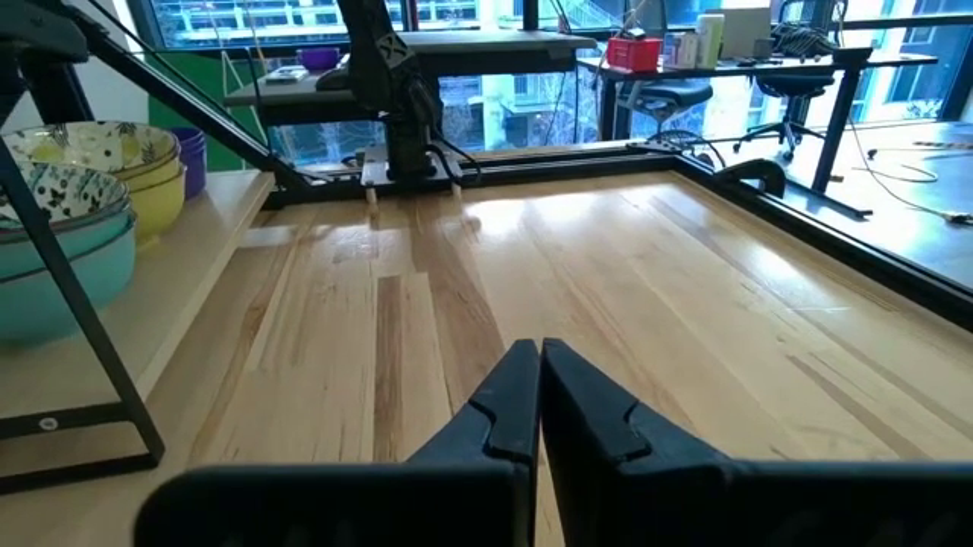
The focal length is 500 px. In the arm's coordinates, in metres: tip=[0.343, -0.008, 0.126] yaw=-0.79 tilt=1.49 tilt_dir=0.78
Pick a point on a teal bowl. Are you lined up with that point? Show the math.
Teal bowl: at (38, 321)
Going straight down, the gripper lands: below the image
Gap right in the image ≈ -0.254 m
Gap up in the image ≈ 0.135 m
Image right, in the arm's axes = (cos(yaw), sin(yaw)) = (cos(-0.79), sin(-0.79)) = (0.704, -0.710)
Image up, in the arm's axes = (-sin(yaw), cos(yaw)) = (0.710, 0.704)
Move = gap right × image right + gap up × image up = -0.254 × (0.704, -0.710) + 0.135 × (0.710, 0.704) = (-0.083, 0.275) m
Goal = tip + move = (0.343, -0.008) + (-0.083, 0.275) = (0.260, 0.267) m
Distance to move = √((-0.083)² + 0.275²) = 0.287 m
Lined up (within 0.02 m)? 0.287 ≥ 0.02, so no
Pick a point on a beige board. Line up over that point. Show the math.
Beige board: at (367, 312)
Going straight down, the gripper lands: below the image
Gap right in the image ≈ -0.116 m
Gap up in the image ≈ 0.252 m
Image right, in the arm's axes = (cos(yaw), sin(yaw)) = (cos(-0.79), sin(-0.79)) = (0.704, -0.710)
Image up, in the arm's axes = (-sin(yaw), cos(yaw)) = (0.710, 0.704)
Move = gap right × image right + gap up × image up = -0.116 × (0.704, -0.710) + 0.252 × (0.710, 0.704) = (0.097, 0.260) m
Goal = tip + move = (0.343, -0.008) + (0.097, 0.260) = (0.440, 0.252) m
Distance to move = √(0.097² + 0.260²) = 0.278 m
Lined up before the move (within 0.02 m)? 0.278 ≥ 0.02, so no
